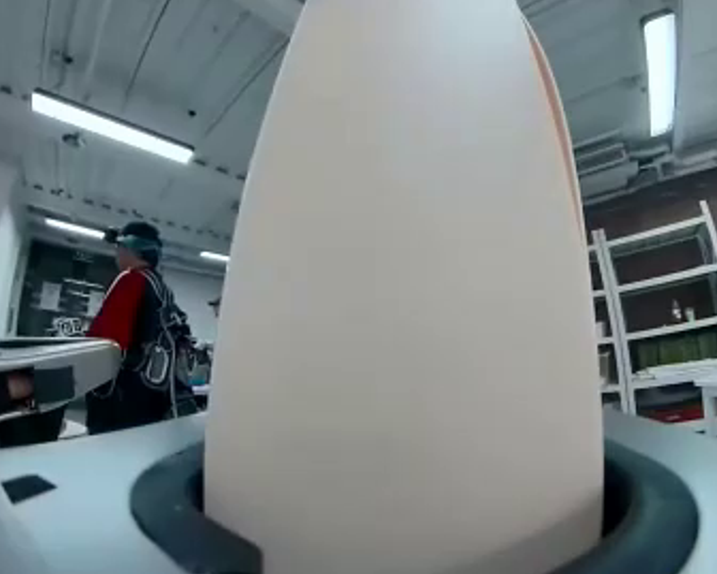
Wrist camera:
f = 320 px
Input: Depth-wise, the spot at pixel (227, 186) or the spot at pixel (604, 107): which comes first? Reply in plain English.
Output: That would be the spot at pixel (604, 107).
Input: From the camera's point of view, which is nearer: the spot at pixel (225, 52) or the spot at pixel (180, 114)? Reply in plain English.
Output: the spot at pixel (225, 52)
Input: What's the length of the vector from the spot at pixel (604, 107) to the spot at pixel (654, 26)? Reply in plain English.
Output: Roughly 4.1 feet.
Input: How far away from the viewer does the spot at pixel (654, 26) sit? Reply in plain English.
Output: Around 2.8 feet.
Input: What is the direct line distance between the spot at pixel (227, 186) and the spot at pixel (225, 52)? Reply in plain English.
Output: My estimate is 6.1 feet.
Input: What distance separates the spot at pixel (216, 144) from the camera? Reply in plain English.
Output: It's 8.8 feet away.
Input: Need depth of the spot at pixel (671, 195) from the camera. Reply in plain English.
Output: It's roughly 7.5 feet from the lens.
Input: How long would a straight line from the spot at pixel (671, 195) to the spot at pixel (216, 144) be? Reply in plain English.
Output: Around 15.0 feet, point to point.
